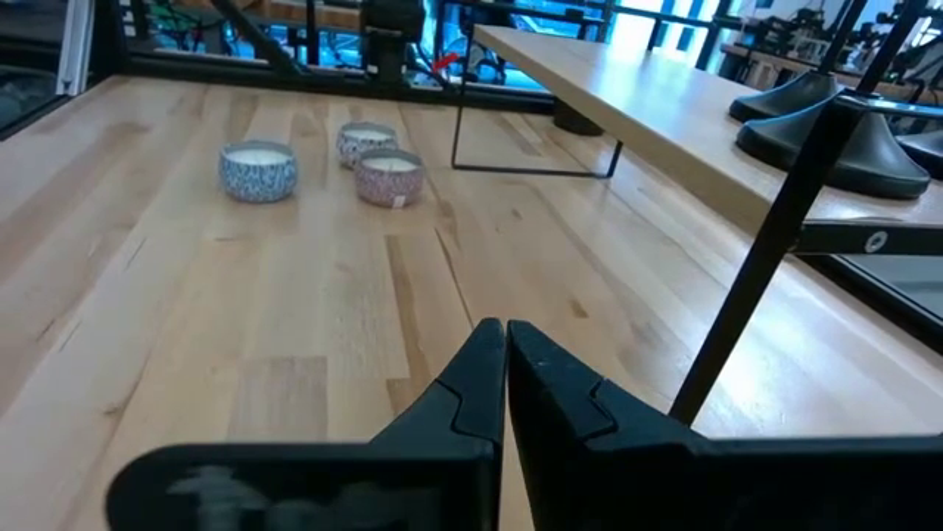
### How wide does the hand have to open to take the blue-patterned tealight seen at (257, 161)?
The blue-patterned tealight seen at (257, 161): about 58mm.

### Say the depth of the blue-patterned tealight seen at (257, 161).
Around 381mm.

